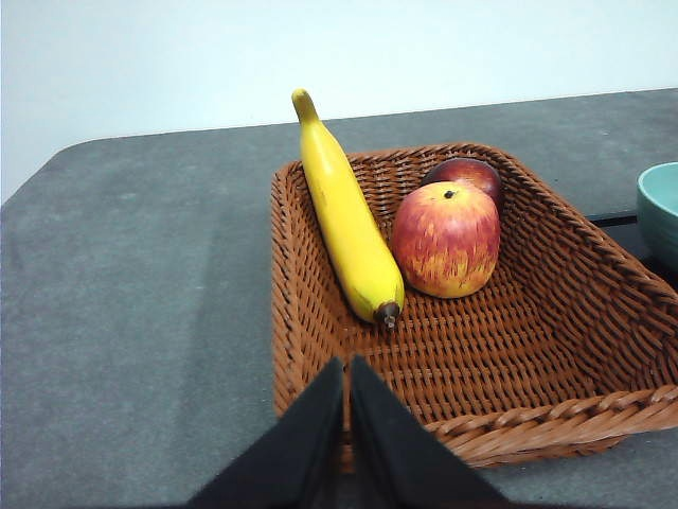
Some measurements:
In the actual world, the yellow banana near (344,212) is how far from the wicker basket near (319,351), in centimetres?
Estimated: 11.7 cm.
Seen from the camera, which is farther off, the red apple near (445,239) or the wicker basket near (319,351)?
It's the red apple.
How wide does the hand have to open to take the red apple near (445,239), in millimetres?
It's about 70 mm across.
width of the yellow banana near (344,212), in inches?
Maybe 1.5 in.
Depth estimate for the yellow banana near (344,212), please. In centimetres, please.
Approximately 33.4 cm.
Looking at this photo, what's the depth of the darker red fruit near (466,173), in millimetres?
Looks like 351 mm.
